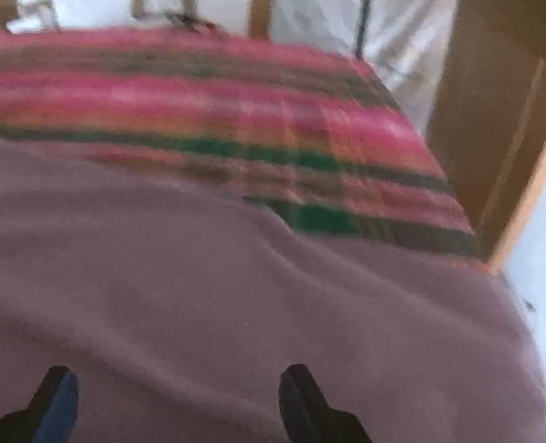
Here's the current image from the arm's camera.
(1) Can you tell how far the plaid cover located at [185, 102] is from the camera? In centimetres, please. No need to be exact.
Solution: 38
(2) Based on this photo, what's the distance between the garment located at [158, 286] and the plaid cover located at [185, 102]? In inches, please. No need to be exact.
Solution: 10
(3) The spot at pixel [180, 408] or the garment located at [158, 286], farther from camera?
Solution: garment located at [158, 286]
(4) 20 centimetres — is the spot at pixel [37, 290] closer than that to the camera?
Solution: Yes
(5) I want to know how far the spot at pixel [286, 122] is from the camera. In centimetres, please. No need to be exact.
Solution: 38
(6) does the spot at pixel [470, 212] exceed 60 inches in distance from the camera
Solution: No
